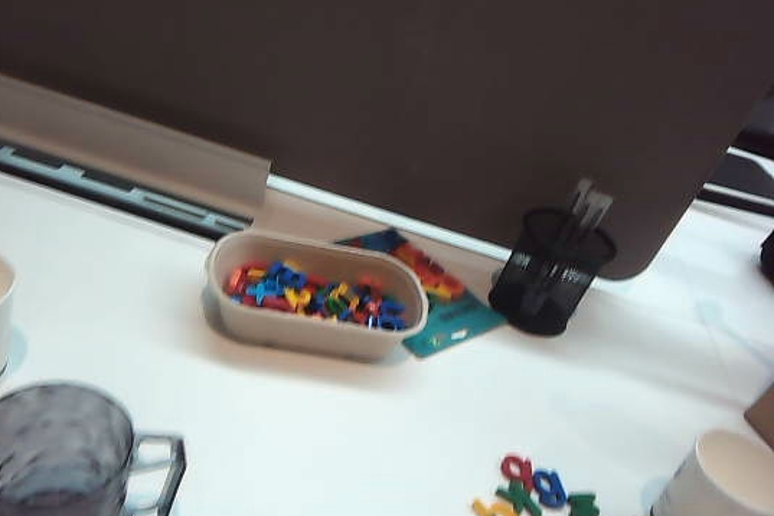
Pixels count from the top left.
In reality, the pen holder is 0.08 m wide.
The object referred to as the pen holder is roughly 0.11 m long.
Taking depth into account, the pen holder seen at (551, 271) and the dark mug seen at (48, 487) are 0.46 m apart.
The depth of the pen holder is 0.62 m.
